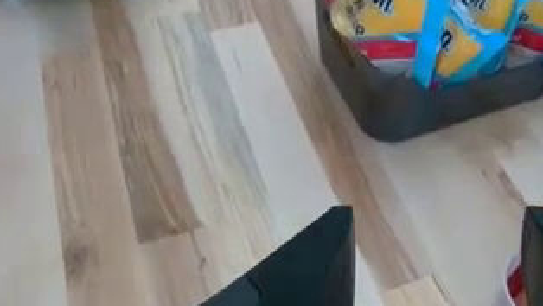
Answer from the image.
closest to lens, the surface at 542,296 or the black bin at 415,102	surface at 542,296
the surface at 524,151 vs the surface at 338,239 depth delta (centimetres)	33.2
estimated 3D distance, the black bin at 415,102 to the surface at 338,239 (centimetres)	31.1
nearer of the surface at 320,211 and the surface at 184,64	surface at 320,211
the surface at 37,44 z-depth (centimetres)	49.8
